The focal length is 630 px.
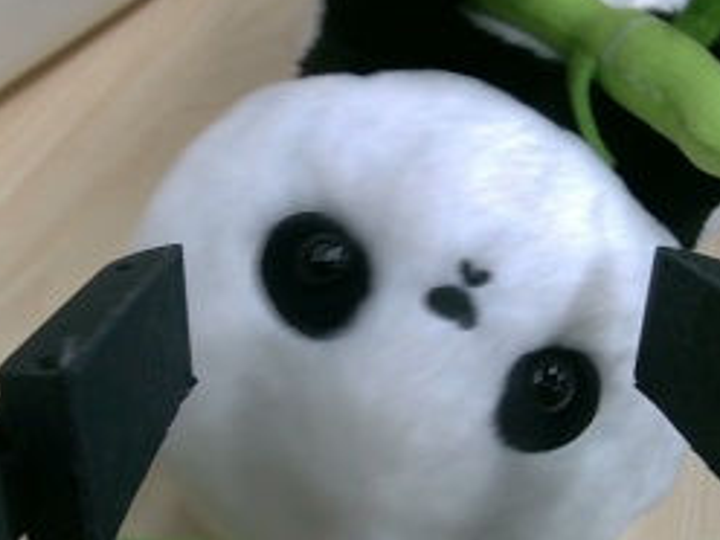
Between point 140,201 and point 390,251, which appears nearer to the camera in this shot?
point 390,251

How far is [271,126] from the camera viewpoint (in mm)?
130

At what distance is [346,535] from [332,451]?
0.057ft

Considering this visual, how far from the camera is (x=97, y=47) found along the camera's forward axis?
275 mm

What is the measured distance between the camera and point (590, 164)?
11.7 centimetres

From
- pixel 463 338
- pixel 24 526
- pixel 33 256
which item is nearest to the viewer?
pixel 24 526

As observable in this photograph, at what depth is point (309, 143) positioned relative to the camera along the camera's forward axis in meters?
0.124

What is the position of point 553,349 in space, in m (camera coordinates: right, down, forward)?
(0.034, 0.014, 0.112)

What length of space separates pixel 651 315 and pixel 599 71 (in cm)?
6.7

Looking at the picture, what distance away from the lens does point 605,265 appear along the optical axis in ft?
0.370

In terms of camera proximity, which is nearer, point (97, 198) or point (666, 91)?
point (666, 91)

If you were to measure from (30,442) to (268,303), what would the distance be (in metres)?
0.056

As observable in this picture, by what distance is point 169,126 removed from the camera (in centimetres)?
25.6

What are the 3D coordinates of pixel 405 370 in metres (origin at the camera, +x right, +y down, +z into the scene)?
(0.007, 0.016, 0.103)

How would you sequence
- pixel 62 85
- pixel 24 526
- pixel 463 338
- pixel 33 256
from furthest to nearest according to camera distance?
pixel 62 85 > pixel 33 256 > pixel 463 338 > pixel 24 526

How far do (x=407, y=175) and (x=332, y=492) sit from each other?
0.057 m

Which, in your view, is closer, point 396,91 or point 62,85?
point 396,91

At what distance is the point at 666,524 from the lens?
0.628 feet

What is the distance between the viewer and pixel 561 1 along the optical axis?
145 millimetres

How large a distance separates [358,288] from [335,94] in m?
0.046

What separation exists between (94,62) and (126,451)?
0.800 ft

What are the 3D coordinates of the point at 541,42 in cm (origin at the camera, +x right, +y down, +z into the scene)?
(4.4, -5.5, 15.0)

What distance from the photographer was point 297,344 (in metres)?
0.111
